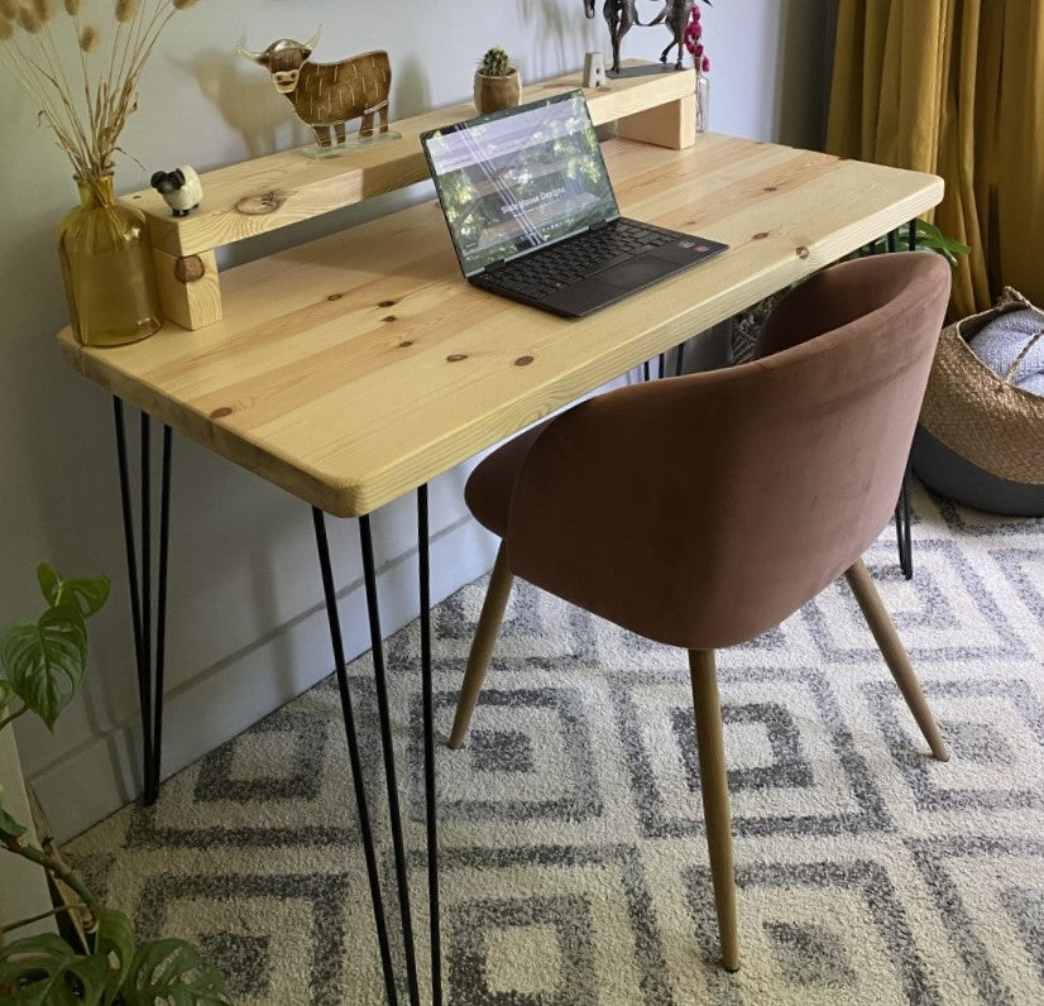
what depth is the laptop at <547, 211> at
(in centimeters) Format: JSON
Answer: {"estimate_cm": 241.3}
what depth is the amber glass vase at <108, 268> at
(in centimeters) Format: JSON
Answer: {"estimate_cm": 215.6}
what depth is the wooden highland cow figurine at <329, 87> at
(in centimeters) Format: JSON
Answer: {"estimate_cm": 234.1}
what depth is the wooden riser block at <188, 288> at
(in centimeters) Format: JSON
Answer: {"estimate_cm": 219.8}
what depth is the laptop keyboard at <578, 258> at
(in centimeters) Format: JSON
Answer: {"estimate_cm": 236.7}
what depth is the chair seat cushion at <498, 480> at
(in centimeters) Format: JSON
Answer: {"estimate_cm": 241.8}
